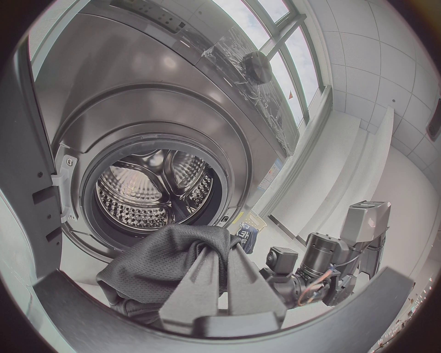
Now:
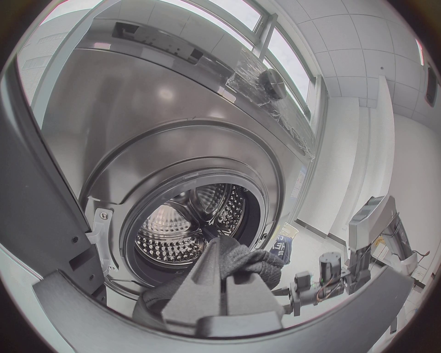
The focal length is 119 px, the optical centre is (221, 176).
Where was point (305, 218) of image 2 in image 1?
[278, 216]
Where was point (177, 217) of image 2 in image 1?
[150, 187]
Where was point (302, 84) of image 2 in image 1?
[310, 90]
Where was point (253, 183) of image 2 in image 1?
[216, 160]
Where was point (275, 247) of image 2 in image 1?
[239, 234]
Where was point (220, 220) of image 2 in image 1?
[191, 196]
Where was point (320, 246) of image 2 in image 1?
[287, 245]
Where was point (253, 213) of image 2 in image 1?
[216, 192]
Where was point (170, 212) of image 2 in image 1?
[144, 180]
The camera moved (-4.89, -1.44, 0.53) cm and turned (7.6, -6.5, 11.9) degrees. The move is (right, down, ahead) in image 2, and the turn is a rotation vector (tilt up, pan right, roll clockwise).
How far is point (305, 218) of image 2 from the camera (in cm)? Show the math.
Match in image 1: (278, 216)
Lens distortion: too large to triangulate
Estimated depth ≈ 189.1 cm
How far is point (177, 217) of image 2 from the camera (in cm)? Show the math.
Match in image 1: (150, 187)
Lens distortion: too large to triangulate
Estimated depth ≈ 48.6 cm
